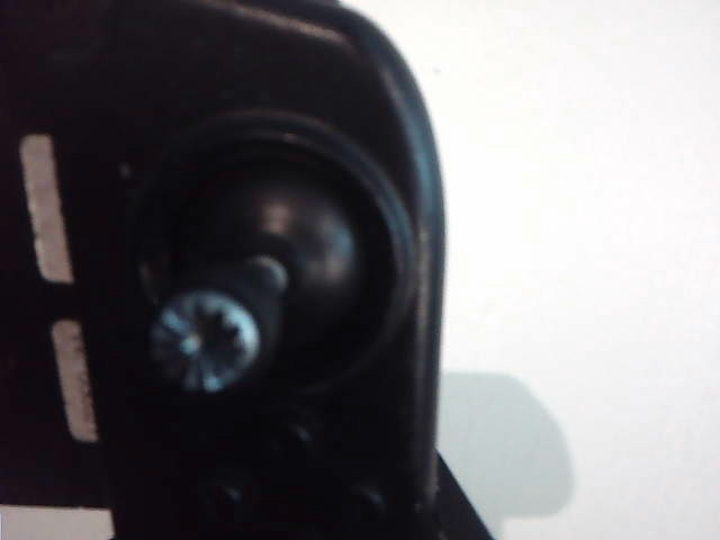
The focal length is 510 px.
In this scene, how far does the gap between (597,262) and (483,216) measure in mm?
25

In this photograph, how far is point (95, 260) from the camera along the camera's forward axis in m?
0.063

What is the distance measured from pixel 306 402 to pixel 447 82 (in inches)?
2.35

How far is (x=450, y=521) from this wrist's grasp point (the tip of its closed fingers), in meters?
0.028

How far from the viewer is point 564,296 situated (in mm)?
104

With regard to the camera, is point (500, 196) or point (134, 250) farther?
point (500, 196)

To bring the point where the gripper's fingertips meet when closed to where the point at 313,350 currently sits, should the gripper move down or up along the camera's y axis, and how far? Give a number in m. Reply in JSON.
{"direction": "up", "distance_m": 0.027}

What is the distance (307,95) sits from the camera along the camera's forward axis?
0.179 feet

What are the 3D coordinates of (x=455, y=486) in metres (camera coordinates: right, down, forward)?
(0.015, 0.037, 0.086)

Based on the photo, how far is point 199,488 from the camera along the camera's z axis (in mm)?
68

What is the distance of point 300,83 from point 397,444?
44 mm

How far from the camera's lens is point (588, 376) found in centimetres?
11.0

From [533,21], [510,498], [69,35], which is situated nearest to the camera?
[69,35]

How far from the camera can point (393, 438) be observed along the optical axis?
0.207 ft

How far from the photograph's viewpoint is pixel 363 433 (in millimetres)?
63

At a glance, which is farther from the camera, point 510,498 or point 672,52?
point 510,498

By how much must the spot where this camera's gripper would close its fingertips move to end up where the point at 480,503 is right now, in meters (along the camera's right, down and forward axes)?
(0.036, 0.019, 0.027)

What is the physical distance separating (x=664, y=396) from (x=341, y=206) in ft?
0.302

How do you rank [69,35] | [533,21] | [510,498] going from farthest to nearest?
[510,498], [533,21], [69,35]

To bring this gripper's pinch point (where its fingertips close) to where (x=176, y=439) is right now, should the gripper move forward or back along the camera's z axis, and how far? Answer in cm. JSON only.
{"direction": "back", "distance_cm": 2.9}

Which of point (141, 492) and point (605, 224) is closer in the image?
point (141, 492)

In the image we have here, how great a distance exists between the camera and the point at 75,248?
6.3 cm

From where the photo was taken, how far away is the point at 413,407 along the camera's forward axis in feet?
0.202

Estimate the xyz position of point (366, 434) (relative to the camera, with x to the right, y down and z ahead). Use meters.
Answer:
(0.000, 0.021, 0.063)

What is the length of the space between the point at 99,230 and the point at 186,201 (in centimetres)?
1.2

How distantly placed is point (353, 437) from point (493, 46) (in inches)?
2.66

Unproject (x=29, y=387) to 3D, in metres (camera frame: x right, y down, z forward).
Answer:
(-0.049, 0.017, 0.075)
